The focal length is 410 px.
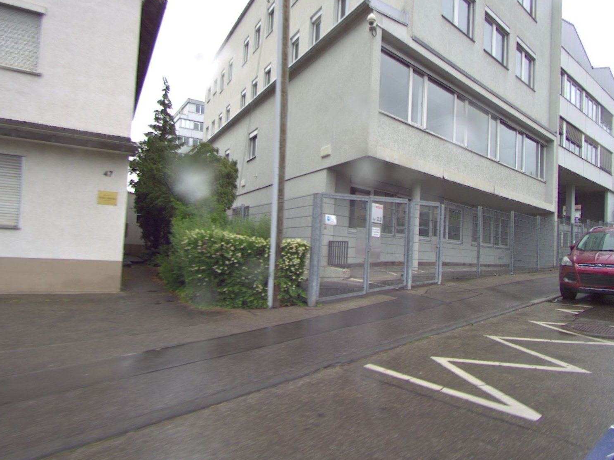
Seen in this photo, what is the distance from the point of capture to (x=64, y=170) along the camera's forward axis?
29.0ft

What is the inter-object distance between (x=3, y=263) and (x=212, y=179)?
568 centimetres

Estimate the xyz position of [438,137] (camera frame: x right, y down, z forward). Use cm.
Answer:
(449, -303, 1408)

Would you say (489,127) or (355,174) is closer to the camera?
(355,174)

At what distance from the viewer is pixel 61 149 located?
28.8 ft

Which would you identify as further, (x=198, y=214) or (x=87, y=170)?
(x=198, y=214)

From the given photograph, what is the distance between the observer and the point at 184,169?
46.1 ft

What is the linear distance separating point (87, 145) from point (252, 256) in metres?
4.38

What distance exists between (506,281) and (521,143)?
12.5m

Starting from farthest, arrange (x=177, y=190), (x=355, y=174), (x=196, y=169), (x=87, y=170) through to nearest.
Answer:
(x=355, y=174) → (x=177, y=190) → (x=196, y=169) → (x=87, y=170)

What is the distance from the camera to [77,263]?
29.2ft

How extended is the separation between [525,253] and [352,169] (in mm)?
14460

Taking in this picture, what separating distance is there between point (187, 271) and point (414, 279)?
5.50 meters

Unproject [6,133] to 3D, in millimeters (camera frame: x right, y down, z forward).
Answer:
(-5962, -1854, 7936)

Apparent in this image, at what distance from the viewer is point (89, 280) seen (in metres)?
8.99

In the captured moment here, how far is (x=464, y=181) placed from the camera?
1456 centimetres

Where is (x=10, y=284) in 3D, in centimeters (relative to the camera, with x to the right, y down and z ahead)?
(-614, 108, 832)

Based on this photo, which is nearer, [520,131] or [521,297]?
[521,297]

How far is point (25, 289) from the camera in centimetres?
844

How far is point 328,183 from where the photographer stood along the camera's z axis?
12.9 meters

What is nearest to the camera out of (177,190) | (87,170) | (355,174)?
(87,170)

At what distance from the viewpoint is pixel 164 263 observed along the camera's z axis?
9.66 metres

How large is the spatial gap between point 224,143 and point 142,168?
12.5m
